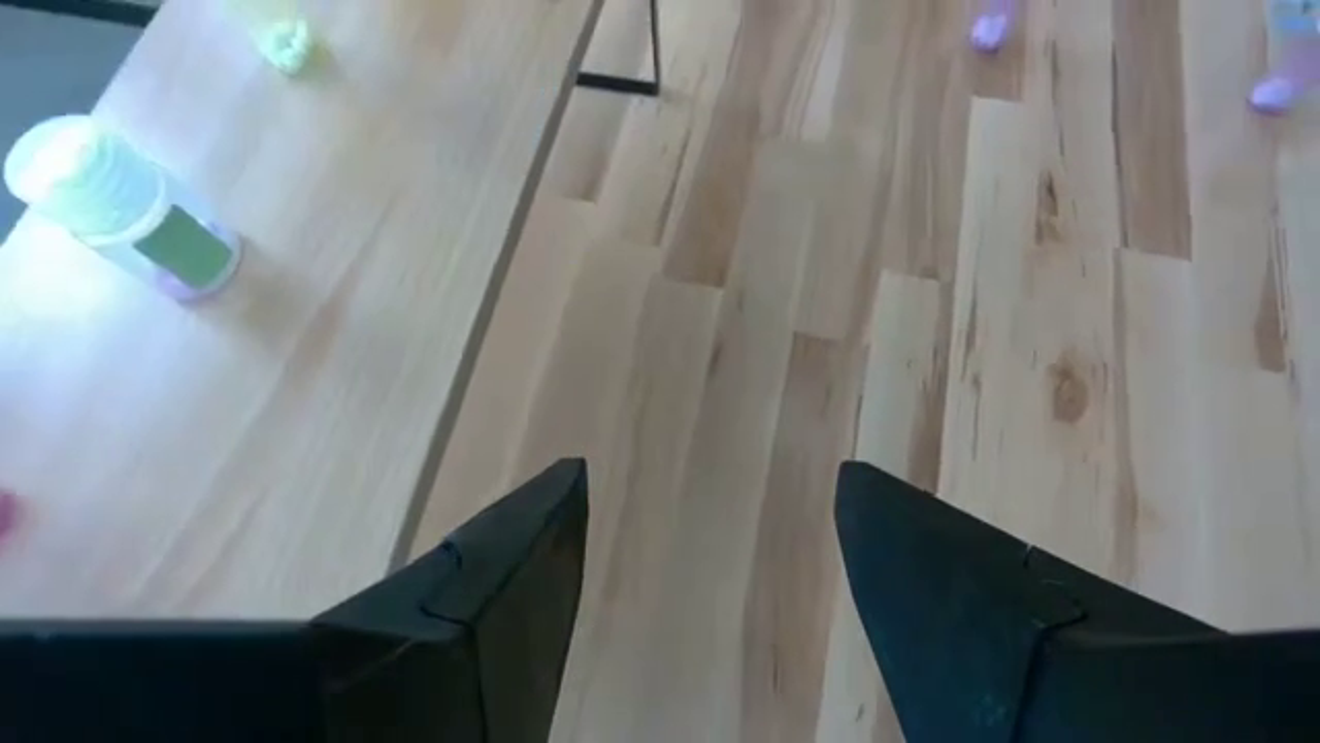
estimated depth of the green label at [180, 246] ... 0.22 meters
the green label at [180, 246] maximum length ... 0.03 meters
estimated width of the green label at [180, 246] ... 0.02 meters
the green label at [180, 246] → the yellowish bottle at [281, 44] length ... 0.11 meters
